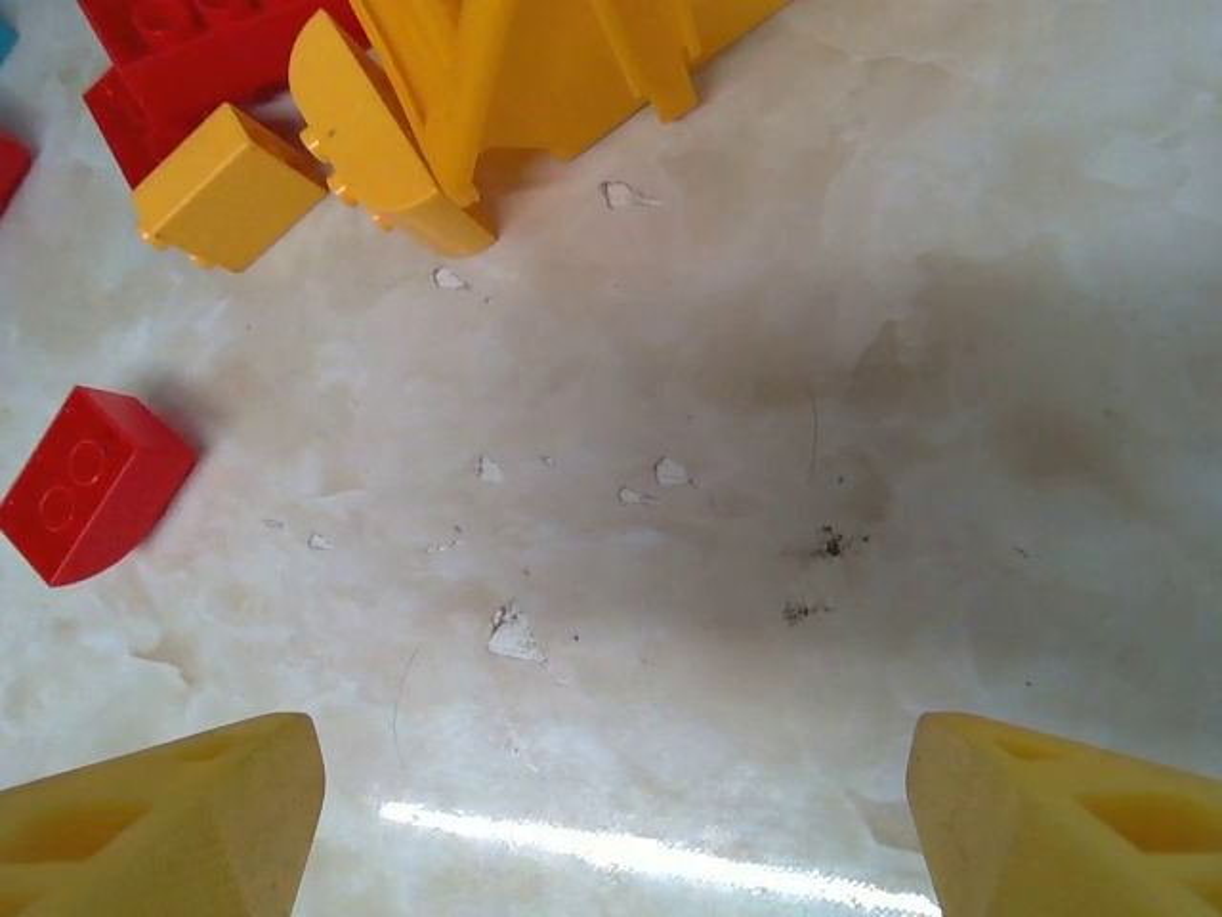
How wide does the hand have to open to take the yellow lego seen at x=226, y=186? A rough figure will do.
4 cm
Give me the depth of the yellow lego seen at x=226, y=186. A rough figure will do.
20 cm
Checking: how far is the red lego seen at x=84, y=484 from my camera right now? A rough figure will do.
21 cm
